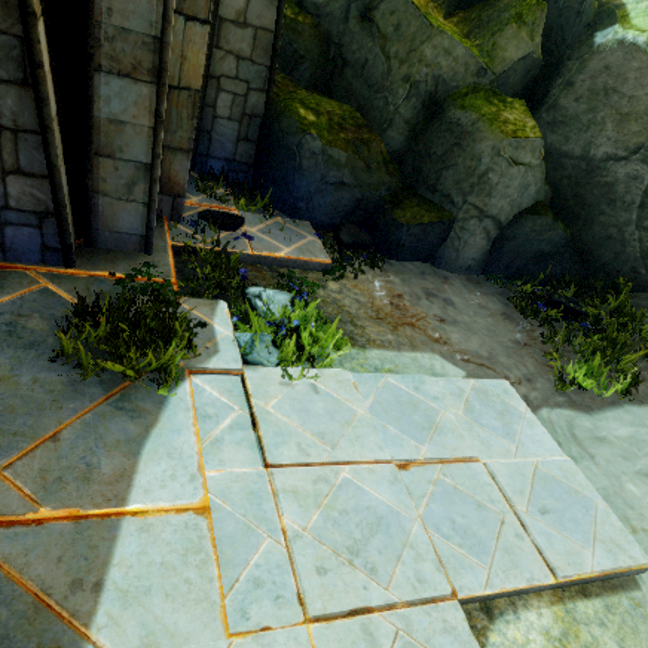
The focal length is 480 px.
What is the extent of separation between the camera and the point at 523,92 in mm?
8643

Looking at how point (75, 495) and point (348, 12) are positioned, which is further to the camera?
point (348, 12)

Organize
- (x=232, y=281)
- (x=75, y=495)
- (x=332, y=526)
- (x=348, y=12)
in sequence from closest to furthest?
(x=75, y=495)
(x=332, y=526)
(x=232, y=281)
(x=348, y=12)

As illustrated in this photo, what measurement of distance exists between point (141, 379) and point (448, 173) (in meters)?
5.75

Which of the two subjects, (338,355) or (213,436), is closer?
(213,436)

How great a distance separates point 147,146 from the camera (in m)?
4.83

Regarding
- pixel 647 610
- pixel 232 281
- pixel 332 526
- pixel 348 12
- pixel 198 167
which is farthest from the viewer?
pixel 348 12

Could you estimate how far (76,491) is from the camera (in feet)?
9.44

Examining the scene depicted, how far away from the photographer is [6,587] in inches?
90.7

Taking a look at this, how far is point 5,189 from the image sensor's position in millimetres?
4106

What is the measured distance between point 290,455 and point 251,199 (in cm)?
504

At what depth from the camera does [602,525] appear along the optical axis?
14.3ft

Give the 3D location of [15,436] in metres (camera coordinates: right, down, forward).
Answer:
(-2.14, 0.78, 3.04)

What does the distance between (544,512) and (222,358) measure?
321cm

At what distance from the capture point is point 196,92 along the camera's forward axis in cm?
550

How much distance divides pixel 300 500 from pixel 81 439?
5.46 feet

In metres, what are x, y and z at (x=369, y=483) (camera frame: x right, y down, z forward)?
(0.36, 1.30, 3.76)

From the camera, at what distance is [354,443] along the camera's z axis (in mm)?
4069

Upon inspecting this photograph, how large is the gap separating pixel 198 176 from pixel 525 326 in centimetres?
536

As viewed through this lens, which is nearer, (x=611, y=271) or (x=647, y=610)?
(x=647, y=610)

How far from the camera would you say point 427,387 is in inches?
203

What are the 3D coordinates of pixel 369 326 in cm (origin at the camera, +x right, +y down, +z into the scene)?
(54, 6, 610)

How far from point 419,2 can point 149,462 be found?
7770mm
